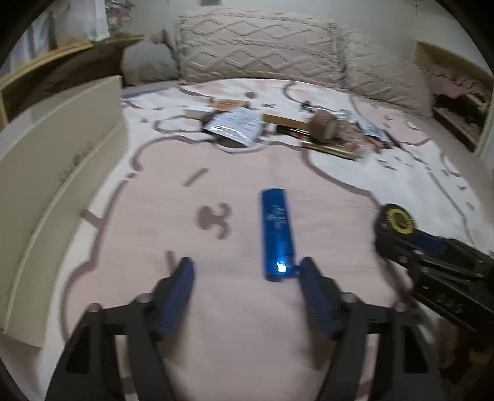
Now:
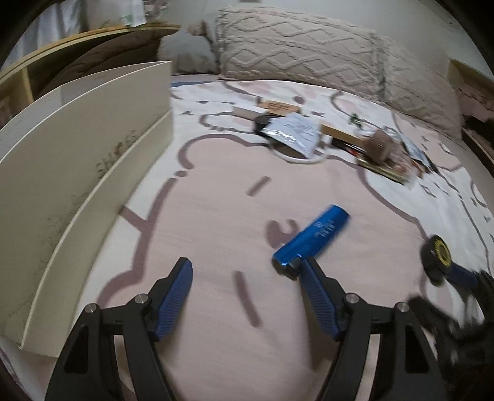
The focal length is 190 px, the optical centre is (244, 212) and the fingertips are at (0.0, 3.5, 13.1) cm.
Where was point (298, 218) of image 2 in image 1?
[231, 201]
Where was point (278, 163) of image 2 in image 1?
[218, 155]
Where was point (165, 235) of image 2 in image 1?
[116, 229]
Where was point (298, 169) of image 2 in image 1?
[237, 158]
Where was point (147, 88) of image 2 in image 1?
[98, 104]
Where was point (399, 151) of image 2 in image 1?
[350, 129]
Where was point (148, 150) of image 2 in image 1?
[104, 158]
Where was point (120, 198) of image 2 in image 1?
[81, 202]
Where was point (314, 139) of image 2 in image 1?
[257, 128]
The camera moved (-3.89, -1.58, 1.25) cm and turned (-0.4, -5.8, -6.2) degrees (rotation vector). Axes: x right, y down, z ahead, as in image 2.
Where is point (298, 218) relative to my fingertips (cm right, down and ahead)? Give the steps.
Same point in image 1: (231, 201)
Lens distortion: small
Without the rotation = (231, 201) rotated by (0.4, 5.8, 6.2) degrees = (252, 199)
Shift in x = 252 - 298 = -46 px
Pixels from centre = 252 - 244 = 8 px
Depth = (focal length · move right - pixels from centre · move ahead) / shift = (190 · (-3.89) - 8 · 1.25) / (-46) = (-739.1 - 10) / (-46) = -749.1 / (-46) = 16.3 cm
Right of the camera = (x - centre x) · depth / focal length = (298 - 244) · 16.3 / 190 = 4.6 cm
Down from the camera = (y - centre y) · depth / focal length = (218 - 212) · 16.3 / 190 = 0.5 cm
From the fingertips = (right, down, depth) - fingertips = (4.6, 0.5, 16.3) - (0.0, 3.5, 13.1) = (4.6, -3.0, 3.2) cm
Between the fingers? no
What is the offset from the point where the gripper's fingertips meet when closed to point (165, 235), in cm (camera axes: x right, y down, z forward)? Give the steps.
Same point in image 1: (116, 229)
Lens distortion: too large to triangulate
Estimated depth ≈ 13.9 cm
Right of the camera ≈ -6.2 cm
Down from the camera ≈ 1.8 cm
From the fingertips = (right, down, depth) - fingertips = (-6.2, 1.8, 13.9) - (0.0, 3.5, 13.1) = (-6.2, -1.7, 0.8) cm
Between the fingers? no
